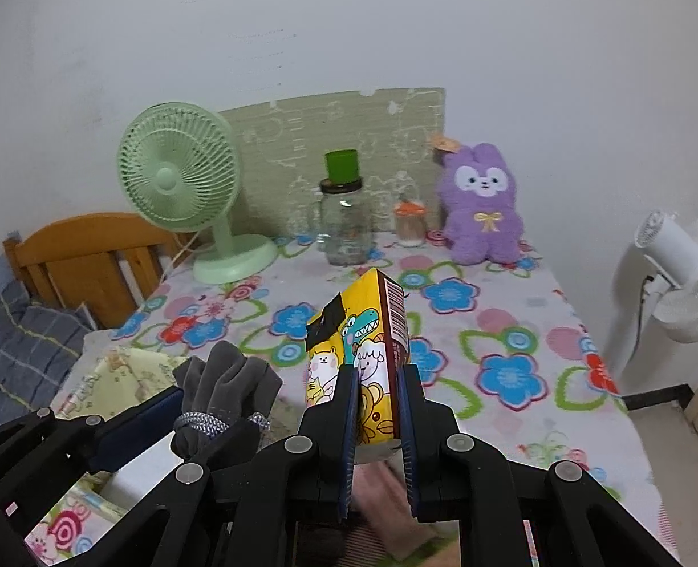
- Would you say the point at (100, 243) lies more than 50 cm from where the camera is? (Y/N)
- Y
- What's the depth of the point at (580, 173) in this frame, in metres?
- I'd say 0.580 m.
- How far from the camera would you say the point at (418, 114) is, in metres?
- I'd say 0.585 m.
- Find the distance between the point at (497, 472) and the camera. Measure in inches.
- Around 2.5 in.
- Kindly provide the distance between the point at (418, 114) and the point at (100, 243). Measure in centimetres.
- I get 85.8 cm.
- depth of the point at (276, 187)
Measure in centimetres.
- The point at (276, 187) sits about 69.7 cm away.
